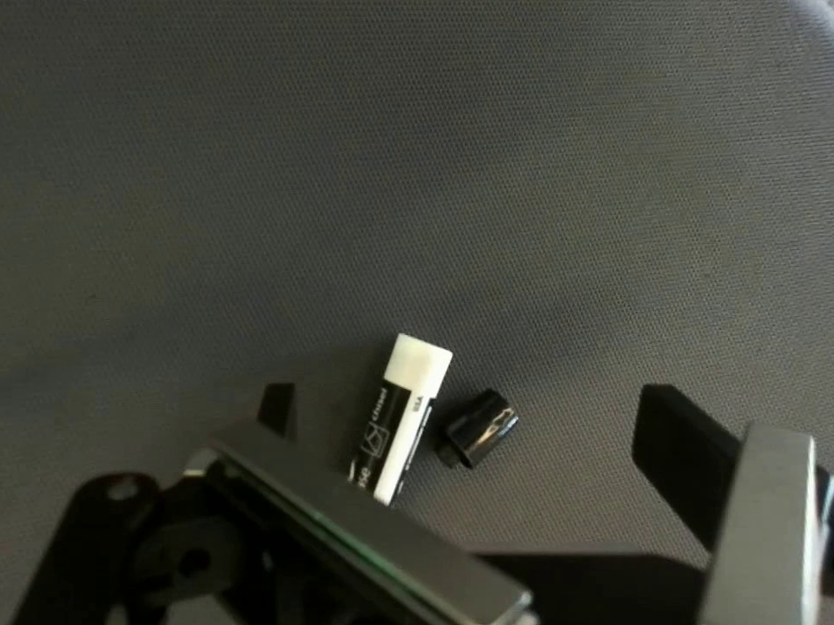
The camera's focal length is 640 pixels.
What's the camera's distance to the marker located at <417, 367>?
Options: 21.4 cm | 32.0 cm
21.4 cm
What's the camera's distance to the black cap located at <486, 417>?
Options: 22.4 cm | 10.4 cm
22.4 cm
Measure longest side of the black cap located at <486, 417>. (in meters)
0.031 m
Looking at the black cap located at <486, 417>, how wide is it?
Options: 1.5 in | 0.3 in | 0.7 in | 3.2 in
0.7 in
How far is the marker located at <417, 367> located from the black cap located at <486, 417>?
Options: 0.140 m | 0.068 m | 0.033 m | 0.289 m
0.033 m
